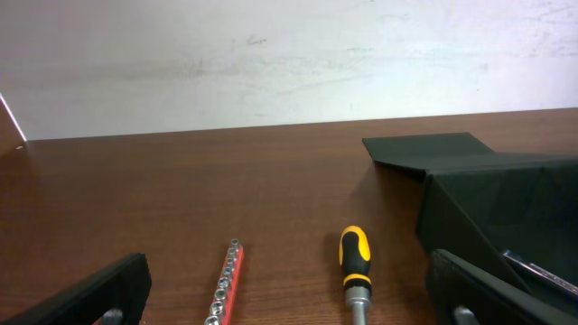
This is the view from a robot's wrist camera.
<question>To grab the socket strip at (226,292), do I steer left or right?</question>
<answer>left</answer>
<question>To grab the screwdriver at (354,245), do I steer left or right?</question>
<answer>right</answer>
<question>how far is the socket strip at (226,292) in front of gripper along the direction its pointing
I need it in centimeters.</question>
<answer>It's 11.0 centimeters.</answer>
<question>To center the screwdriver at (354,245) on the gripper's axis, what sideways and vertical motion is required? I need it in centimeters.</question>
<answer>It's 6.4 centimeters right and 12.7 centimeters down.</answer>
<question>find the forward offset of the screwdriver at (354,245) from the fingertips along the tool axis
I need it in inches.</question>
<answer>6.0 inches or so.</answer>
